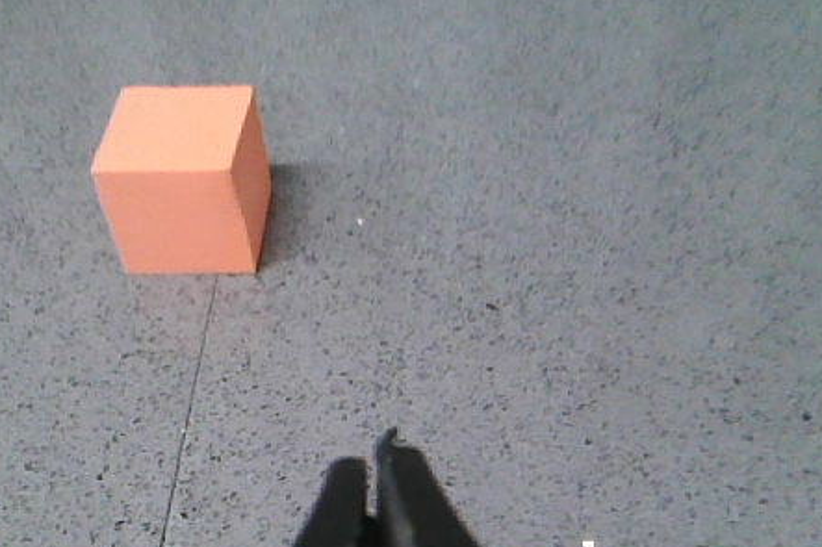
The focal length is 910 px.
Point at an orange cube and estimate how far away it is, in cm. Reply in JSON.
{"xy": [179, 171], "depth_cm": 37.5}
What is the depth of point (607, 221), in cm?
42.9
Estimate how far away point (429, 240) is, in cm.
42.6
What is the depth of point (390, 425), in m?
0.355
